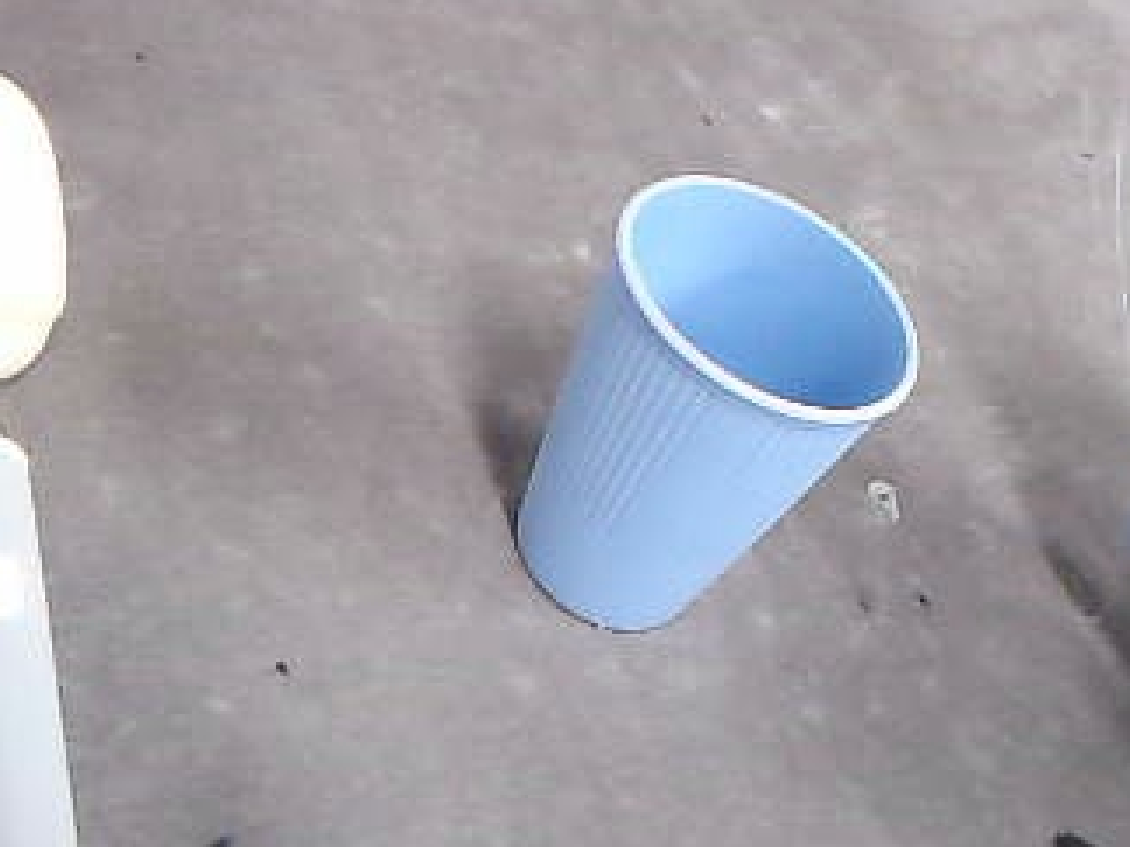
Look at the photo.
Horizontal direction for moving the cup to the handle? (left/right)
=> left
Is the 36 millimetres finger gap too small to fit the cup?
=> Yes
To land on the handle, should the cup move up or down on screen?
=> down
